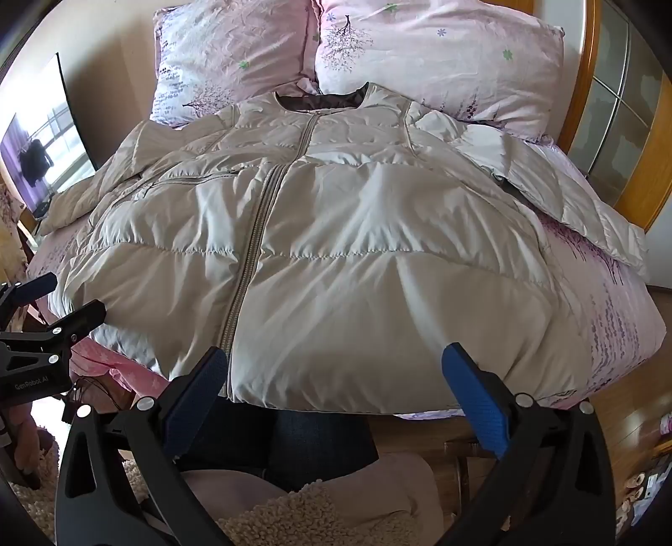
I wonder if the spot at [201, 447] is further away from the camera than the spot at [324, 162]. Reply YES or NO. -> YES
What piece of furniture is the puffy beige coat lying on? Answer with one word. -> Bed
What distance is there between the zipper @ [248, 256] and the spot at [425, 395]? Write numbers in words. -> fifteen centimetres
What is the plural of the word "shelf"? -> It is "shelves".
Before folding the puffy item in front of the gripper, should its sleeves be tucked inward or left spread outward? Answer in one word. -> Inward
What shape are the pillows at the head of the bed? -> They are roughly rectangular with soft, rounded corners.
